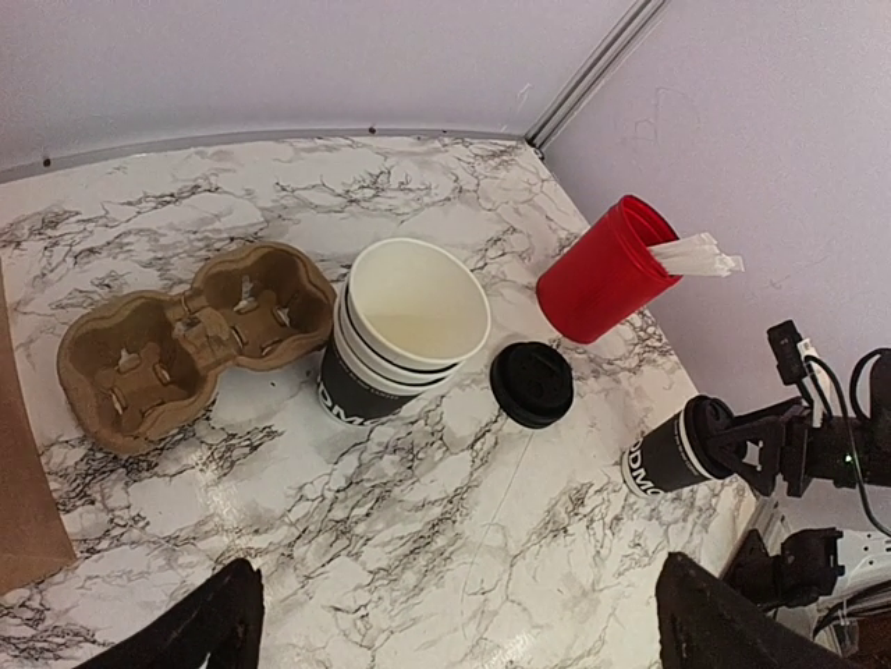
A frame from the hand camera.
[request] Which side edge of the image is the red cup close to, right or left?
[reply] Right
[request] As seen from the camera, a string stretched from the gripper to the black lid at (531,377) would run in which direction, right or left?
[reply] Right
